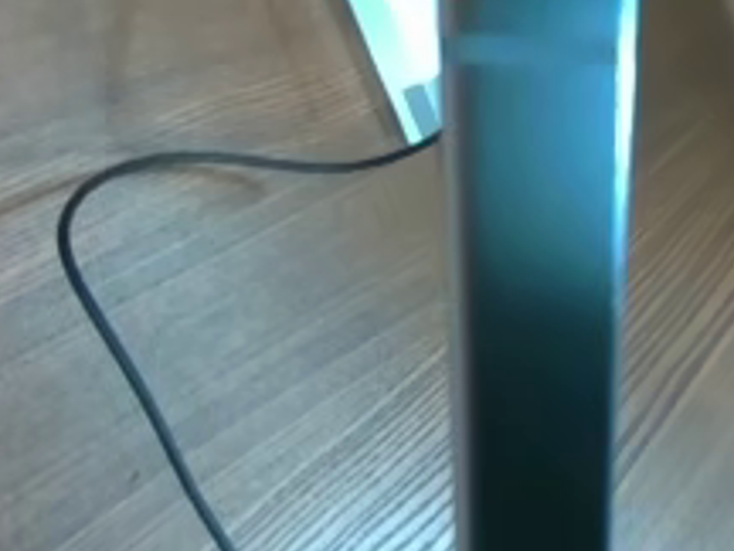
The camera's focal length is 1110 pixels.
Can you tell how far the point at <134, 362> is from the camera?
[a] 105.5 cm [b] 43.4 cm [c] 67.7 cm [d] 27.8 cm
b
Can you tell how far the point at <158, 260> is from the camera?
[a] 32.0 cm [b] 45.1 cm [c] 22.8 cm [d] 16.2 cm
b
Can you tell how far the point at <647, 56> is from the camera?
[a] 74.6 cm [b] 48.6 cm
a
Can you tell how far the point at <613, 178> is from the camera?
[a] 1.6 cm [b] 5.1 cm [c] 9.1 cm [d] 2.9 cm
b
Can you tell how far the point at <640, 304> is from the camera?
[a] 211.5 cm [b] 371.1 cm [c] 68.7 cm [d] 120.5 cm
c
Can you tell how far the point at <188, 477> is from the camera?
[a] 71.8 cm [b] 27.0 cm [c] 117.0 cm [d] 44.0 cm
d
